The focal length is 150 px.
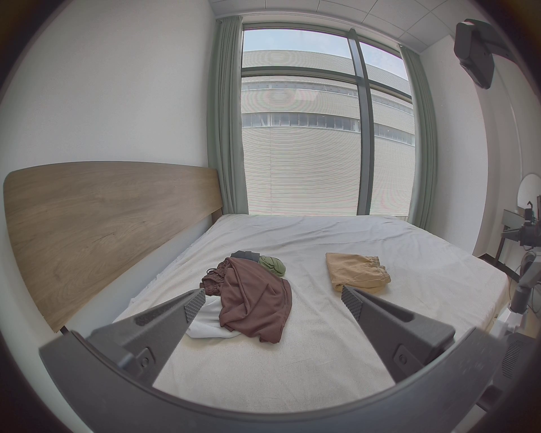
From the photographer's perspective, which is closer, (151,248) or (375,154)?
(151,248)

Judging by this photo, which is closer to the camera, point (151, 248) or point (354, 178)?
point (151, 248)

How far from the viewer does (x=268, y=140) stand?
144.5 cm

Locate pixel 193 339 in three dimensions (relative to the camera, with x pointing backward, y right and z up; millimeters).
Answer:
(-283, -202, -323)

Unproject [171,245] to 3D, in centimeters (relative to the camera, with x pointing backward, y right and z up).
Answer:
(-67.9, -53.1, -15.6)

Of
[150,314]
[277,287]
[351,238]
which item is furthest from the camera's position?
[351,238]

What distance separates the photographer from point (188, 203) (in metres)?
0.860

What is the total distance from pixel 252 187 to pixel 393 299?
4.821 ft

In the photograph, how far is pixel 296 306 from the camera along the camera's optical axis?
42.1cm

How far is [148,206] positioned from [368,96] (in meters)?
2.219

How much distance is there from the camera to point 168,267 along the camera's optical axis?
1.833 ft

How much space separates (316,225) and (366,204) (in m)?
0.820

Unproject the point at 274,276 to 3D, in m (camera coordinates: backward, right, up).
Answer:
(-0.545, 0.016, -0.234)

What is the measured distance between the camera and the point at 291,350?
0.277 meters

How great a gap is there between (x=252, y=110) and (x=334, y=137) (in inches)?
37.61

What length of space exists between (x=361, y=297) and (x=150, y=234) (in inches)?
29.06

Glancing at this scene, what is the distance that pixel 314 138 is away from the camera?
1.436m

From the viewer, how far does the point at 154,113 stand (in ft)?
1.786

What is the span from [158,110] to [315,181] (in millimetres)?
1497

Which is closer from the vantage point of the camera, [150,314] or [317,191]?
[150,314]

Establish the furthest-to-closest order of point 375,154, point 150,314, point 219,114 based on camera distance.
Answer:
point 375,154 → point 219,114 → point 150,314

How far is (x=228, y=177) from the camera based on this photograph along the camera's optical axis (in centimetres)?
138.1

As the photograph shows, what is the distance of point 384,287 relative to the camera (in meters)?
0.445
